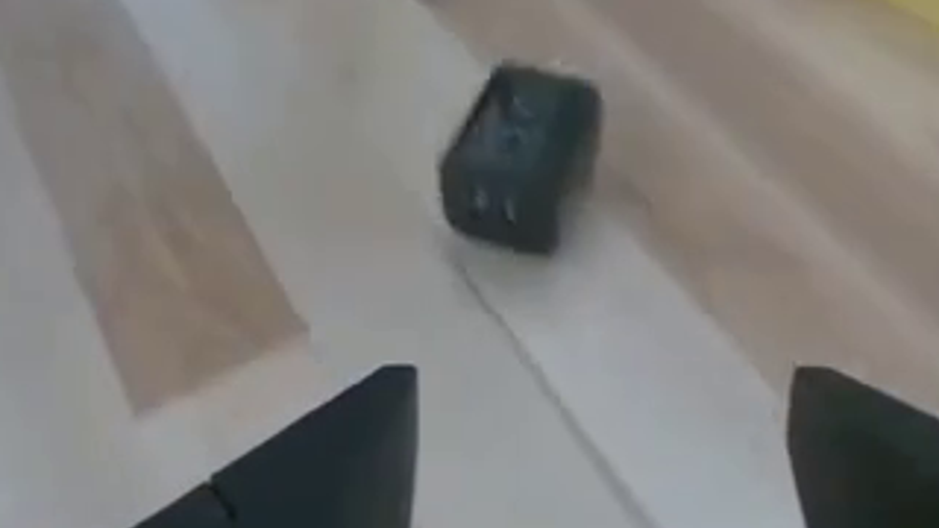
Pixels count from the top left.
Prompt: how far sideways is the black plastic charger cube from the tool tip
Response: left 0.9cm

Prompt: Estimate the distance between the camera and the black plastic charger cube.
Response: 23.8cm

